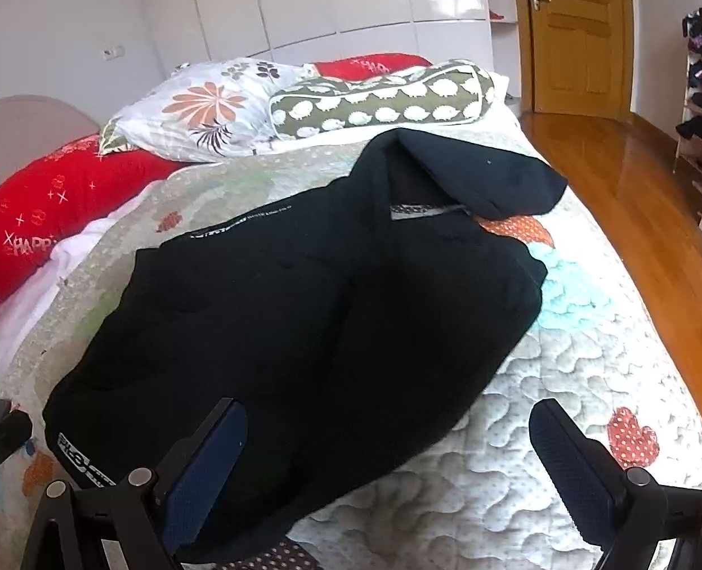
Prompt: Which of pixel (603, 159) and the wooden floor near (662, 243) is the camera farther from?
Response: Pixel (603, 159).

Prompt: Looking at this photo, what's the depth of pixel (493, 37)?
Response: 1861mm.

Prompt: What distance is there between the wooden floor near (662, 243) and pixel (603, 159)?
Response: 808mm.

